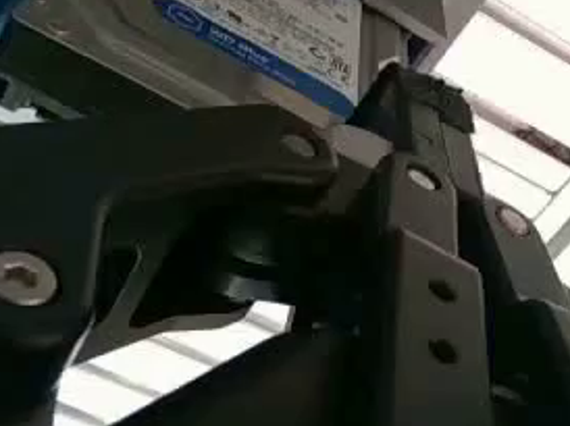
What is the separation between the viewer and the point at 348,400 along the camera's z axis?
0.08 m

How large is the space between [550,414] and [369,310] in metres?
0.02

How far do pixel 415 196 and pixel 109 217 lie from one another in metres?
0.04

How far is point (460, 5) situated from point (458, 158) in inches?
7.58

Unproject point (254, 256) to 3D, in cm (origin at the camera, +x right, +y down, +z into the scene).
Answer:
(-0.4, 0.6, 11.1)

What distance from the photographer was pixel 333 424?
7.9cm

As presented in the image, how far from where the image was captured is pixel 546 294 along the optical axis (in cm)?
11.0

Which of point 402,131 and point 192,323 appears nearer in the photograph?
point 192,323

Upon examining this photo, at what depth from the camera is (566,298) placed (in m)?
0.11

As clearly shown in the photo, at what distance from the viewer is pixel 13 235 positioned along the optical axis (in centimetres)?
7.9

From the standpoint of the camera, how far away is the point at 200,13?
0.21 metres

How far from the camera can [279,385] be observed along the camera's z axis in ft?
0.27

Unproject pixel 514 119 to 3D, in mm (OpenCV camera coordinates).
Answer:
(99, -40, 349)

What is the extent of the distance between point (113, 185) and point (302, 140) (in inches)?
1.28

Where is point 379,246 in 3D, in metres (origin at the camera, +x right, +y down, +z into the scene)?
(0.012, 0.004, 0.102)

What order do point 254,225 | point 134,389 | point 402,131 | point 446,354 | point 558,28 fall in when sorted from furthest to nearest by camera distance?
point 134,389
point 558,28
point 402,131
point 254,225
point 446,354

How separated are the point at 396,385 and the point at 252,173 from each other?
0.04m

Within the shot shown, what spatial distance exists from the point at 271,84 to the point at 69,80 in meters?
0.05

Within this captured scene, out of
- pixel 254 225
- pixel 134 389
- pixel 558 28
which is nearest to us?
pixel 254 225

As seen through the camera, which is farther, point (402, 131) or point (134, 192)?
point (402, 131)

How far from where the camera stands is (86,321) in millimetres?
75

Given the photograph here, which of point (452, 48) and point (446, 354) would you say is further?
point (452, 48)

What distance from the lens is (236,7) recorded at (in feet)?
0.74
